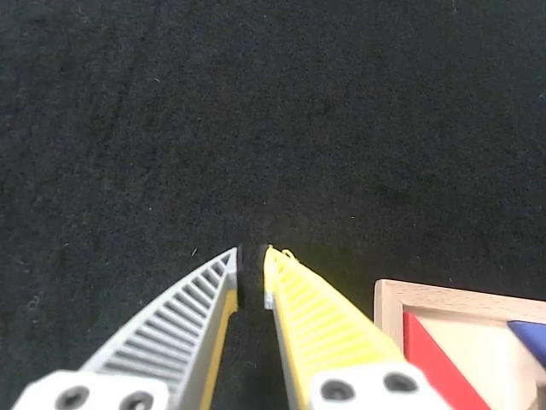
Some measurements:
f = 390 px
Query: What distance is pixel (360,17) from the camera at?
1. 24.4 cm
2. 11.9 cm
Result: 1
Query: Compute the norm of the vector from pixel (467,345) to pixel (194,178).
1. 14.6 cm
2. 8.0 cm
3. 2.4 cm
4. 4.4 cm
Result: 1
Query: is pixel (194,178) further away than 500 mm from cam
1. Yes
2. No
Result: 2
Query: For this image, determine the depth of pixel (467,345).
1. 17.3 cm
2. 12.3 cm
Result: 1
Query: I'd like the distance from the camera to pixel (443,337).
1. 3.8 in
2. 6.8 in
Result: 2
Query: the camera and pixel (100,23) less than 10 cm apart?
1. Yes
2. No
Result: 2
